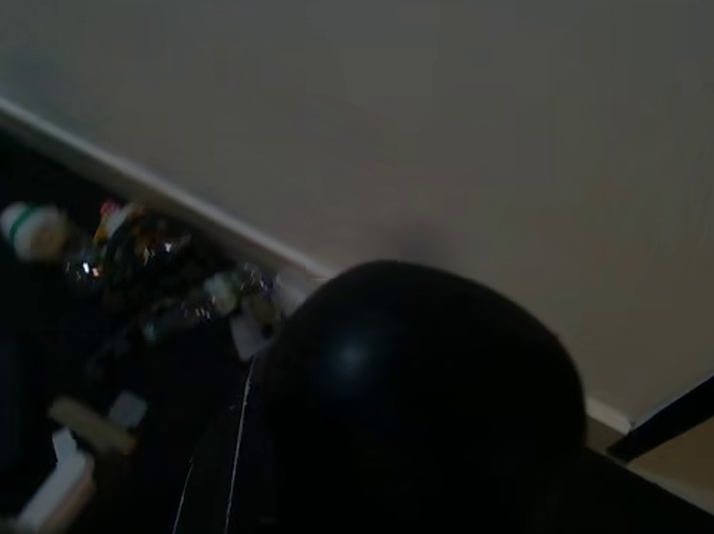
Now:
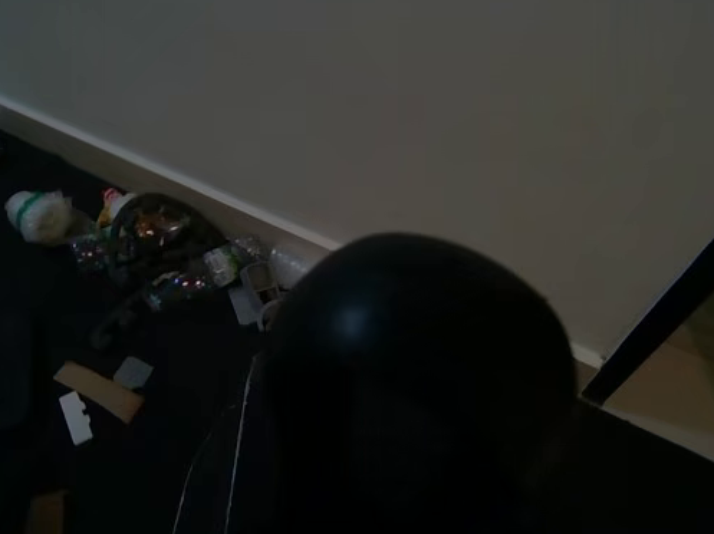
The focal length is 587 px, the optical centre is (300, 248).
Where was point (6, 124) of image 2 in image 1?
[2, 122]
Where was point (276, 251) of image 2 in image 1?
[279, 280]
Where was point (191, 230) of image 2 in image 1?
[192, 250]
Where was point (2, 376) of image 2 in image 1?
out of view
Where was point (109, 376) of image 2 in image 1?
[103, 413]
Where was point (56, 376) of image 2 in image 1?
[49, 412]
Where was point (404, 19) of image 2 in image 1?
[416, 66]
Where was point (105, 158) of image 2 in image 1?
[102, 168]
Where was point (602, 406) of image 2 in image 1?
[628, 466]
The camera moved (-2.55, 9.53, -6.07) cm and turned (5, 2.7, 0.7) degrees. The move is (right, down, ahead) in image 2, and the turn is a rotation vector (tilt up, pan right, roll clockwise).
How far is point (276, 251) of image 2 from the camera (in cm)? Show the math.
In image 1: (279, 280)
Lens distortion: small
Corrected for the turn = (279, 280) rotated by (-5, -2.7, -0.7) degrees = (252, 332)
Parallax in y = 332 - 251 = 81 px
Pixels from centre = 332 - 248 = 84 px
Depth = (focal length * move down - pixels from centre * move ahead) / parallax = (587 * 9.53 - 84 * (-6.07)) / 81 = (5594.11 - (-509.88)) / 81 = 6103.99 / 81 = 75.4 cm
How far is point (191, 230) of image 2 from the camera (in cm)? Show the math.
In image 1: (192, 250)
Lens distortion: small
Corrected for the turn = (192, 250) rotated by (-5, -2.7, -0.7) degrees = (163, 303)
Parallax in y = 303 - 230 = 73 px
Pixels from centre = 303 - 248 = 55 px
Depth = (focal length * move down - pixels from centre * move ahead) / parallax = (587 * 9.53 - 55 * (-6.07)) / 73 = (5594.11 - (-333.85)) / 73 = 5927.96 / 73 = 81.2 cm
